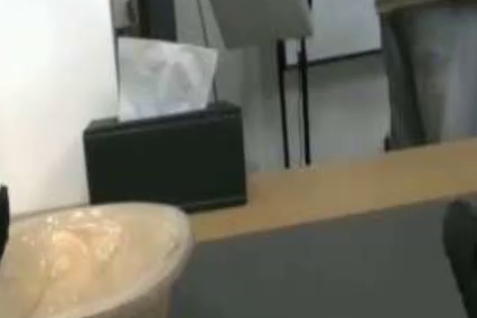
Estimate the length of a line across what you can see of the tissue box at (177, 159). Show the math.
Actual size ~ 19.4 cm
Opposite edges: (87, 170), (243, 152)
Apparent size = sqrt((243 - 87)**2 + (170 - 152)**2) = 157 px
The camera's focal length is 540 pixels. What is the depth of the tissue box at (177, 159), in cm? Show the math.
Depth = focal length * actual size / apparent size = 540 * 19.4 / 157 = 66.7 cm
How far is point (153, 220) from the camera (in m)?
0.402
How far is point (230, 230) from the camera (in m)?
0.617
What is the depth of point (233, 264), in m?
0.517
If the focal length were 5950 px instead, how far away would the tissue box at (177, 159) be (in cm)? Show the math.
Depth = focal length * actual size / apparent size = 5950 * 19.4 / 157 = 735.2 cm
